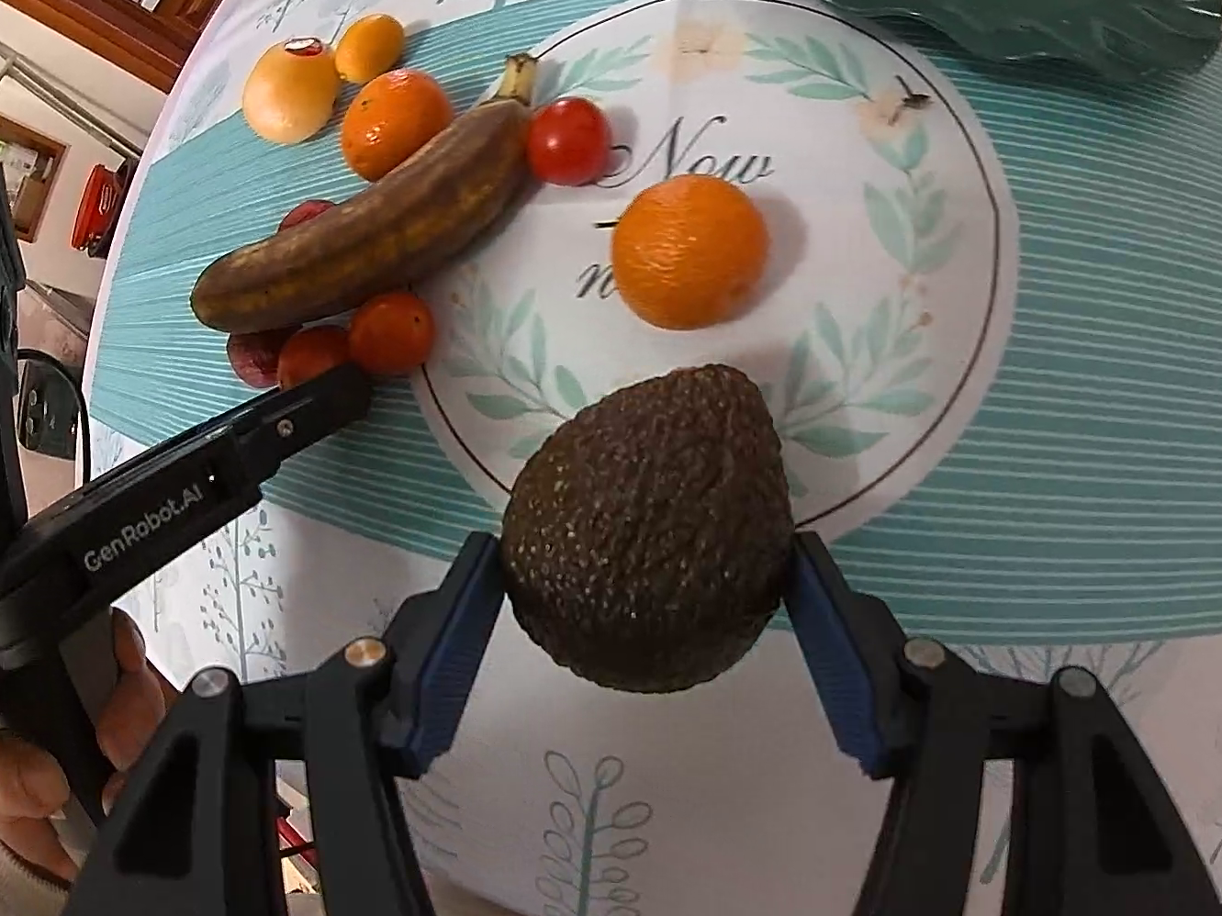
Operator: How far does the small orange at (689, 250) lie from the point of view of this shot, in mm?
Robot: ~123 mm
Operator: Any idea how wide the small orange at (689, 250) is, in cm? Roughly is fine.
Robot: ~4 cm
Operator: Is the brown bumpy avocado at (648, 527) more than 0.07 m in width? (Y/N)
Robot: N
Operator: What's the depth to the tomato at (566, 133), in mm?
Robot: ~154 mm
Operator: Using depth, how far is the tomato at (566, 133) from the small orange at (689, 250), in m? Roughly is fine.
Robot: ~0.06 m
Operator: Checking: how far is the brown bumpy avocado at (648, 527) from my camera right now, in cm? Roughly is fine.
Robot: ~10 cm
